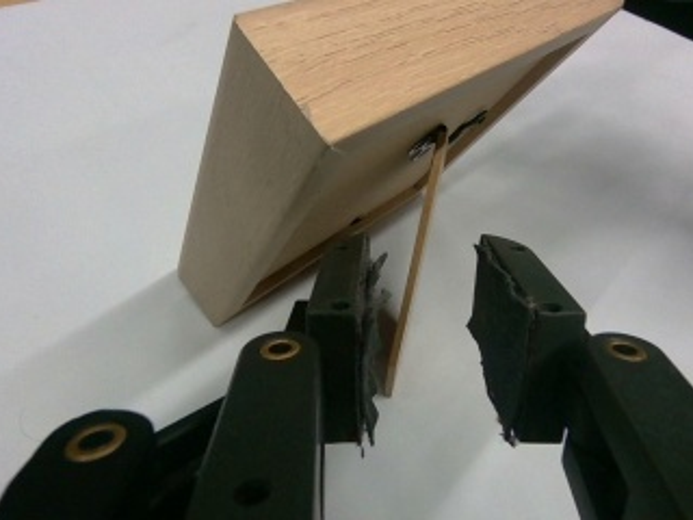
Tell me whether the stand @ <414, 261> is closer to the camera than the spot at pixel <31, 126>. Yes
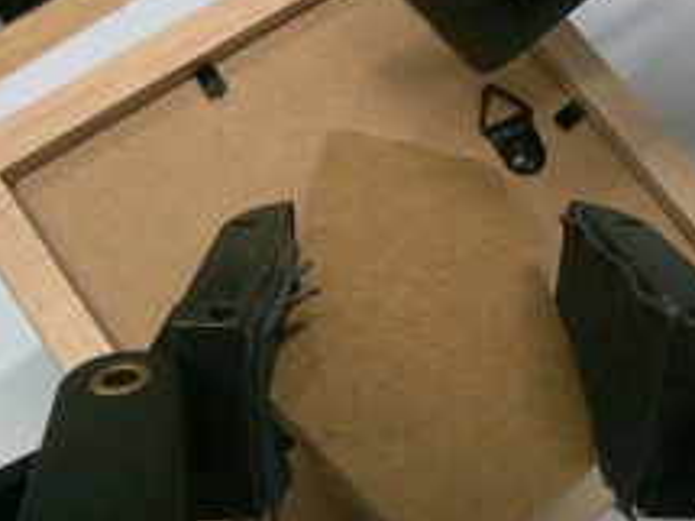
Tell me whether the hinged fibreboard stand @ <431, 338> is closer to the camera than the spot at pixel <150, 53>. Yes
